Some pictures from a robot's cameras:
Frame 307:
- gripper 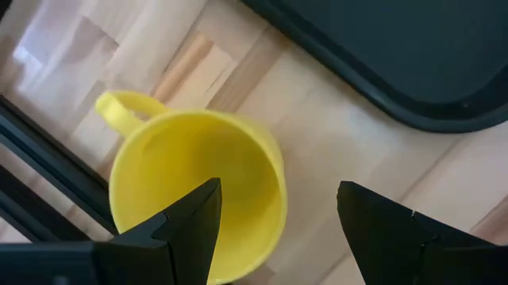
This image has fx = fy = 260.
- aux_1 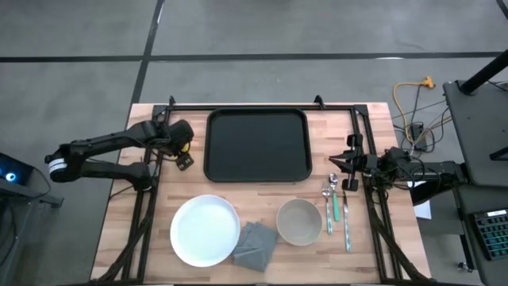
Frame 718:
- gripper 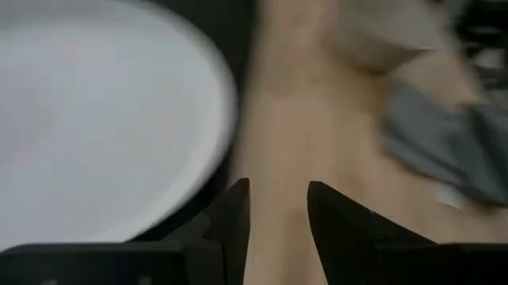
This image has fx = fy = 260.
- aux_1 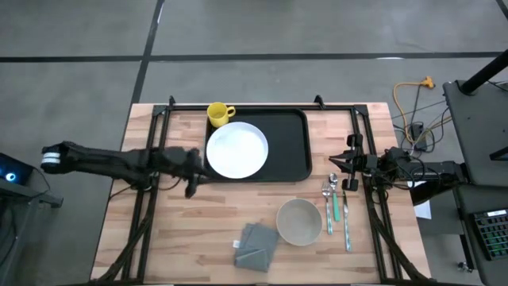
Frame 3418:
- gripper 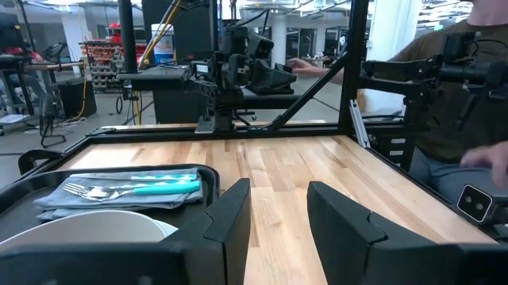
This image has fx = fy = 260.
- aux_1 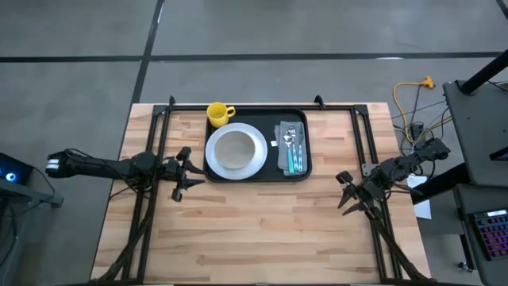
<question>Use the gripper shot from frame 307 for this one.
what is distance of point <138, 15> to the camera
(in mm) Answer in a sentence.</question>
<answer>It's 205 mm away.</answer>
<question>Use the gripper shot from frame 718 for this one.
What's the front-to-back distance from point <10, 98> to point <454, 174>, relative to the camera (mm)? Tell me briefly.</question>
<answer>Close to 90 mm.</answer>
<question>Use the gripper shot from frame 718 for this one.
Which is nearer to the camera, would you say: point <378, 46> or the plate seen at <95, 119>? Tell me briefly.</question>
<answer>The plate seen at <95, 119>, it seems.</answer>
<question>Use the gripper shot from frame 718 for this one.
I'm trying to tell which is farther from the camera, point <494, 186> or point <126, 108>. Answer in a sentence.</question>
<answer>It's point <494, 186>.</answer>
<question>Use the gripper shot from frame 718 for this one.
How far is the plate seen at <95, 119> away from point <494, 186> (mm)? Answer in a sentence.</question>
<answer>I'd say 417 mm.</answer>
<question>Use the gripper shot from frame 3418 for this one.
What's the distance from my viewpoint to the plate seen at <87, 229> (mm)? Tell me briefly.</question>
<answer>Maybe 276 mm.</answer>
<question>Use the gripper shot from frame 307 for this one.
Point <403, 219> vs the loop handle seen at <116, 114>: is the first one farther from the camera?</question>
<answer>no</answer>
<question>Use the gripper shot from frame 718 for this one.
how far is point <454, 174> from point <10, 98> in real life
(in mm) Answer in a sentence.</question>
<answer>I get 447 mm.</answer>
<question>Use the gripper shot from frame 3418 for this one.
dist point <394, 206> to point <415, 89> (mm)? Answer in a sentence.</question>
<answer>The distance is about 446 mm.</answer>
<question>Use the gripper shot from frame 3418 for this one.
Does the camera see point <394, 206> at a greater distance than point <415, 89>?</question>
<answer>no</answer>
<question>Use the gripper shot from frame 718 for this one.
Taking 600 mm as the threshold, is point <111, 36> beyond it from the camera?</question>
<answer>no</answer>
